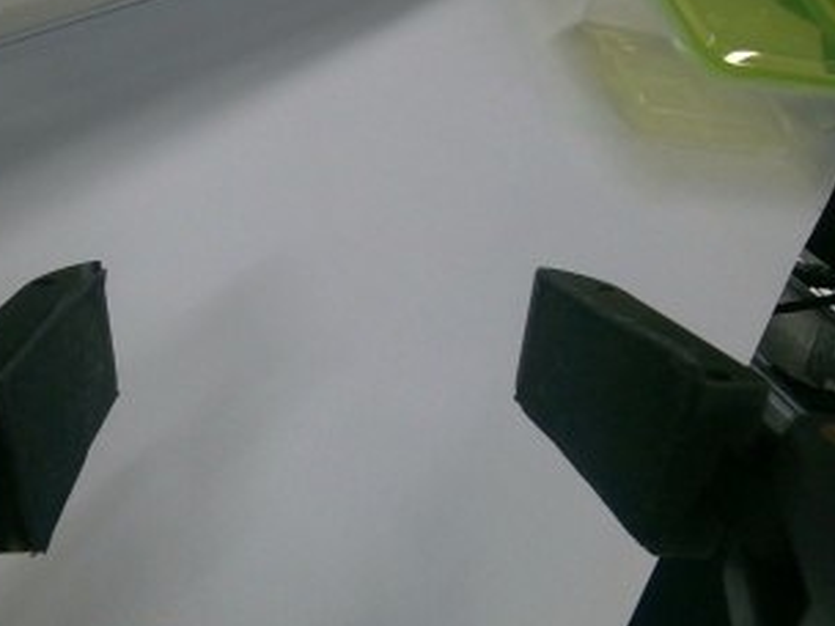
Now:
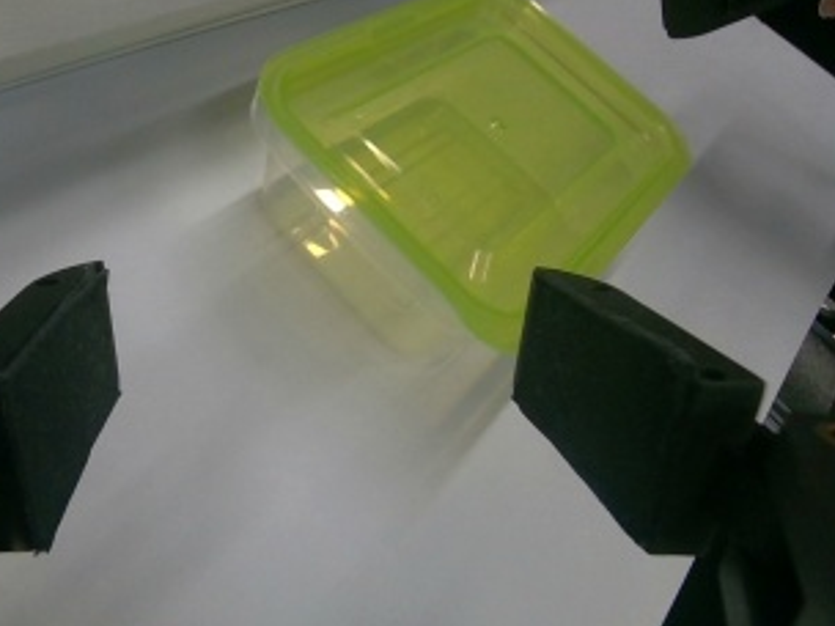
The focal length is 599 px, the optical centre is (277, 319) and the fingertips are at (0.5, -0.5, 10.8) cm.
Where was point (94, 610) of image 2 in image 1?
[98, 597]
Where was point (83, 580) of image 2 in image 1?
[85, 568]
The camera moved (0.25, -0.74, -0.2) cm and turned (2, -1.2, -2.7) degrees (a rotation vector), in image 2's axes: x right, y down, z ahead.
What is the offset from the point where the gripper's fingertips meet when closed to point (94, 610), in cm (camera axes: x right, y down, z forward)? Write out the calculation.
In image 1: (98, 597)
Lens distortion: small
With the camera's turn undone = (98, 597) rotated by (-2, 1.2, 2.7) degrees = (95, 612)
Disparity in y = 612 - 610 = 2 px, too small to triangulate
Estimated depth ≈ 13.9 cm
Right of the camera = (x - centre x) · depth / focal length = (94 - 277) · 13.9 / 599 = -4.2 cm
Down from the camera = (y - centre y) · depth / focal length = (610 - 319) · 13.9 / 599 = 6.8 cm
Offset = (right, down, depth) - fingertips = (-4.2, 6.8, 13.9) - (0.5, -0.5, 10.8) = (-4.7, 7.3, 3.1) cm
Would the fingertips close on that exact spot? no
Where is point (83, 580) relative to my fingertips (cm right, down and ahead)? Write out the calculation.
In image 1: (85, 568)
Lens distortion: small
With the camera's turn undone = (85, 568) rotated by (-2, 1.2, 2.7) degrees = (84, 582)
Disparity in y = 582 - 580 = 2 px, too small to triangulate
Estimated depth ≈ 14.1 cm
Right of the camera = (x - centre x) · depth / focal length = (83 - 277) · 14.1 / 599 = -4.6 cm
Down from the camera = (y - centre y) · depth / focal length = (580 - 319) · 14.1 / 599 = 6.1 cm
Offset = (right, down, depth) - fingertips = (-4.6, 6.1, 14.1) - (0.5, -0.5, 10.8) = (-5.1, 6.6, 3.3) cm
Would the fingertips close on that exact spot? no
